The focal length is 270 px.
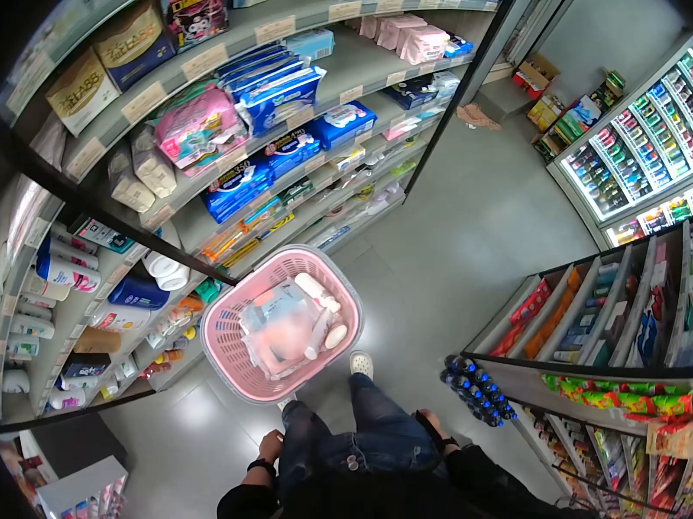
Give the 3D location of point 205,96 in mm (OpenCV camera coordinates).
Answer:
(-223, -256, 315)

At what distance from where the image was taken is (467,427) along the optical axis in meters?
1.33

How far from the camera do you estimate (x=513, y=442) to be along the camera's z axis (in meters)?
1.58

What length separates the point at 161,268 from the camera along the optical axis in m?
0.53

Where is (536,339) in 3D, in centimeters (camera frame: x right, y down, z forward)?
(83.0, 34.6, 90.9)

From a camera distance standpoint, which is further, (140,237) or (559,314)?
(559,314)

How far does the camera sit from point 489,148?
165.4 centimetres

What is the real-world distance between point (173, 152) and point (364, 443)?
1.874ft

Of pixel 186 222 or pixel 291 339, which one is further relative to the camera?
pixel 291 339

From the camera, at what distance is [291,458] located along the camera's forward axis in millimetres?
412

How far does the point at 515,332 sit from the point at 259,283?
126.2 centimetres

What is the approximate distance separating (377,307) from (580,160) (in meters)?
1.95

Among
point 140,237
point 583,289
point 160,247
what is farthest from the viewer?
point 583,289

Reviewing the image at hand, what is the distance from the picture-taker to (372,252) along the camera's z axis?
1.44 m

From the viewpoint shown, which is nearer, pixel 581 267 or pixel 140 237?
pixel 140 237

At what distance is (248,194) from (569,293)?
1.38 metres

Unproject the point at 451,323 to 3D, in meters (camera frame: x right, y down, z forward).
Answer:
(0.627, 0.379, 1.475)

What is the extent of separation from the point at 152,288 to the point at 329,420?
104.6 centimetres

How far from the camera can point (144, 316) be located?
57.2cm

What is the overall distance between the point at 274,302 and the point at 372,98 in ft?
2.10

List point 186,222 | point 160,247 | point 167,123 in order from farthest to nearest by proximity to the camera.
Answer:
1. point 186,222
2. point 160,247
3. point 167,123

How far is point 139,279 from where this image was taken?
48.5cm

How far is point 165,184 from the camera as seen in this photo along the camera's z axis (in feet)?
1.18
